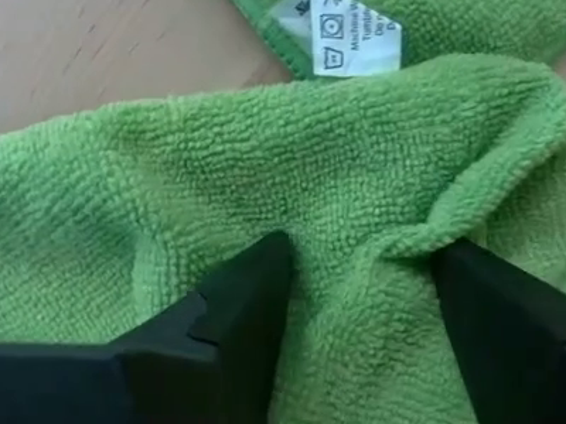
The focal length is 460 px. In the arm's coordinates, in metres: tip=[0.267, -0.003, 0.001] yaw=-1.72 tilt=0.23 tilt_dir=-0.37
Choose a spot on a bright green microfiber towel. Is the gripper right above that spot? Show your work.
Bright green microfiber towel: pixel (47, 233)
Spot straight below the gripper: (368, 256)
Error right in the picture ≈ -0.071 m
Error up in the picture ≈ 0.009 m
Picture right, in the arm's axes = (cos(yaw), sin(yaw)) = (cos(-1.72), sin(-1.72)) = (-0.149, -0.989)
Picture up, in the arm's axes = (-sin(yaw), cos(yaw)) = (0.989, -0.149)
Move = error right × picture right + error up × picture up = -0.071 × (-0.149, -0.989) + 0.009 × (0.989, -0.149) = (0.019, 0.069) m
Goal = tip + move = (0.267, -0.003) + (0.019, 0.069) = (0.286, 0.066) m
Distance to move = √(0.019² + 0.069²) = 0.072 m
Lined up (within 0.02 m)? 0.072 ≥ 0.02, so no
